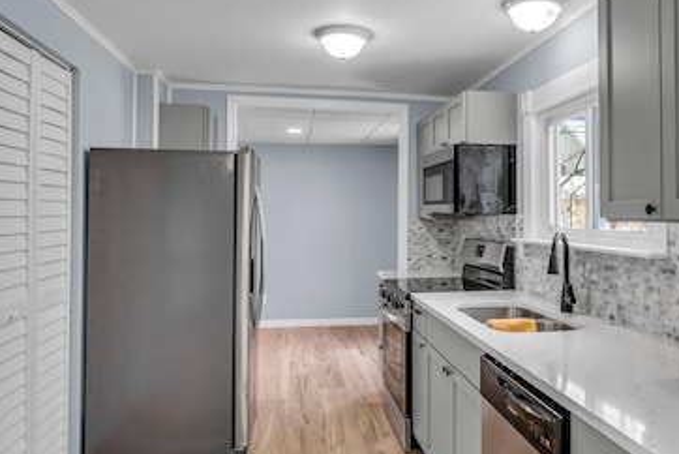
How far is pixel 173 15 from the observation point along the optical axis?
2.94 m

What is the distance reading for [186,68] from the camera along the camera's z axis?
3938mm

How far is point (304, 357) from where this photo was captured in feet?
18.2

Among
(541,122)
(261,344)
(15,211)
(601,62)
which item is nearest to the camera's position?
(601,62)

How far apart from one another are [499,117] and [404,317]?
1.27 metres

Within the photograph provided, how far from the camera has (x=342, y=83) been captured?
4235 mm

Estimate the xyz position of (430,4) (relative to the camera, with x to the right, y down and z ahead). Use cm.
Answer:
(42, -101, 263)

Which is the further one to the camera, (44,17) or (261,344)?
(261,344)

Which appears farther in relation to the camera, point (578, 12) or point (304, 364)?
point (304, 364)

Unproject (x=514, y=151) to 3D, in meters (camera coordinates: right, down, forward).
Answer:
(1.02, -0.44, 3.26)

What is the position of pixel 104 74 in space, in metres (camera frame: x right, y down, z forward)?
(-1.24, -0.82, 3.38)

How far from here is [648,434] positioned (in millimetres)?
1049

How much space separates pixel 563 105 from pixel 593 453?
202 centimetres

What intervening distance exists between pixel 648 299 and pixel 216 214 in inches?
82.5

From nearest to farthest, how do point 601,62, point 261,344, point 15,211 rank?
1. point 601,62
2. point 15,211
3. point 261,344

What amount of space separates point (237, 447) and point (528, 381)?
6.58 feet

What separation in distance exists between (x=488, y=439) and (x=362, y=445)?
1.57m

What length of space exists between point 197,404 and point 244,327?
456 mm

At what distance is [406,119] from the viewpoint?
4516mm

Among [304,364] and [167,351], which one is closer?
[167,351]

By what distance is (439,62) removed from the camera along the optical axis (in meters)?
3.59

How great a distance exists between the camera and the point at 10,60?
2.40 m

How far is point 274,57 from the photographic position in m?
3.60
